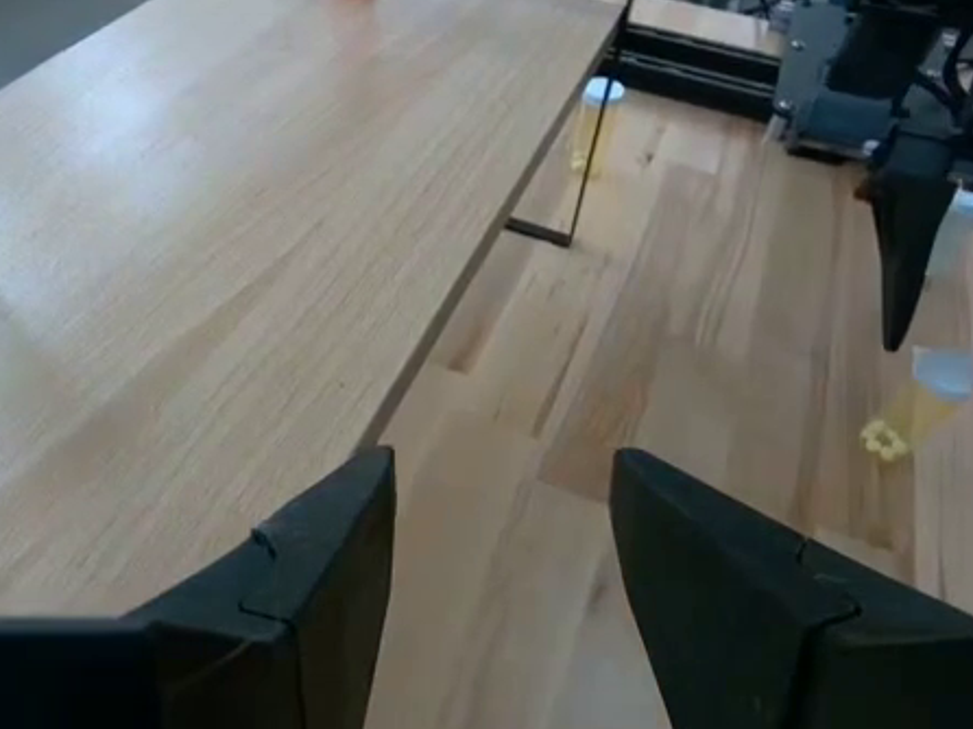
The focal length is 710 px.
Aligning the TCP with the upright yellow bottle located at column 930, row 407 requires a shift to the right.
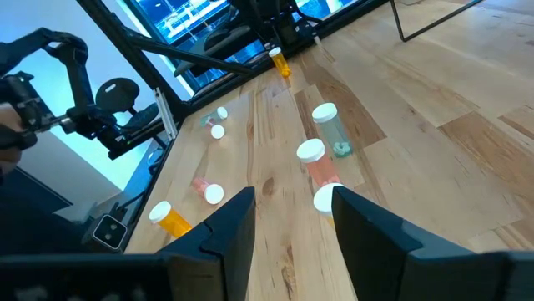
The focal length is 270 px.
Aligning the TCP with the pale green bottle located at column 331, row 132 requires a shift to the right.
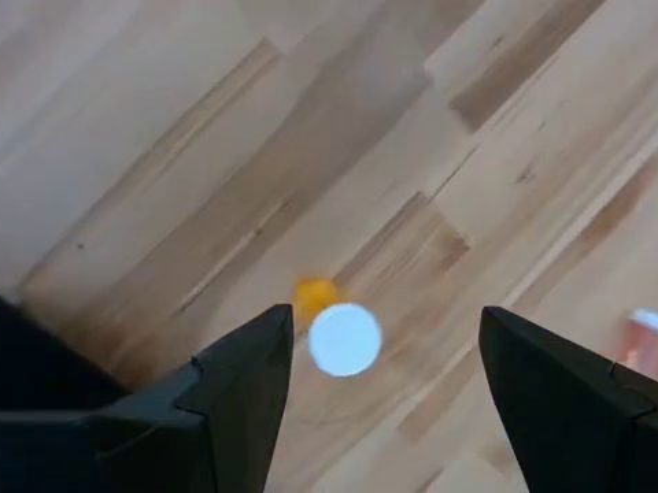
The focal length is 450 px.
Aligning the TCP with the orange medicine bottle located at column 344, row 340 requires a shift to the left.
